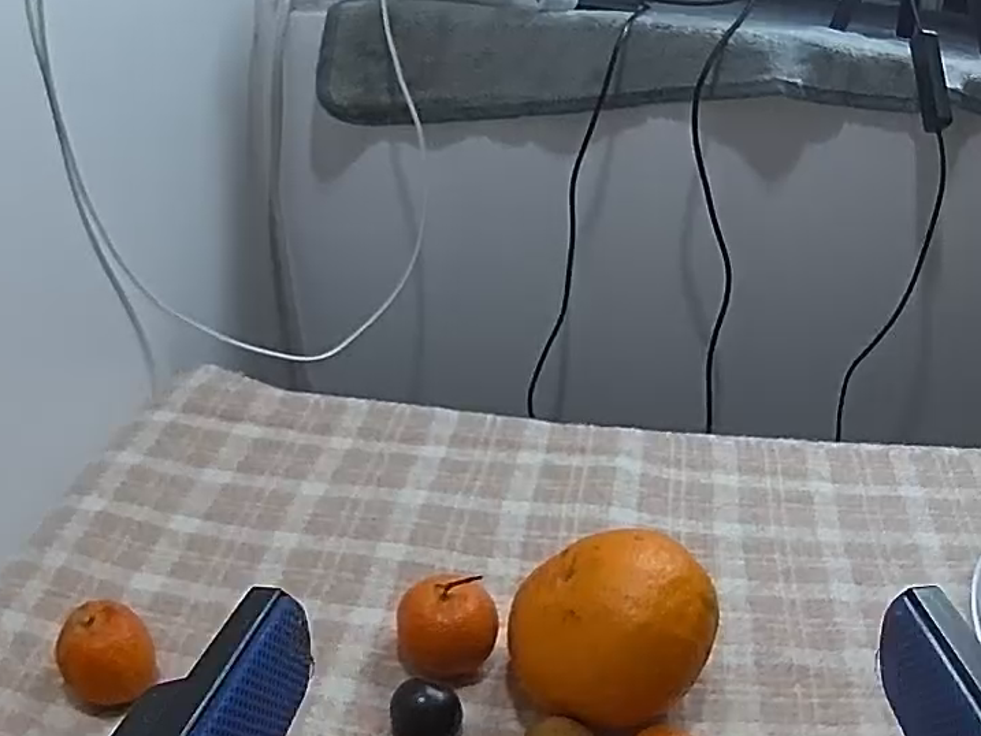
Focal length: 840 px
Teleop here, how wide is the large orange at (615, 624) so I can set the jaws in cm? around 7.0 cm
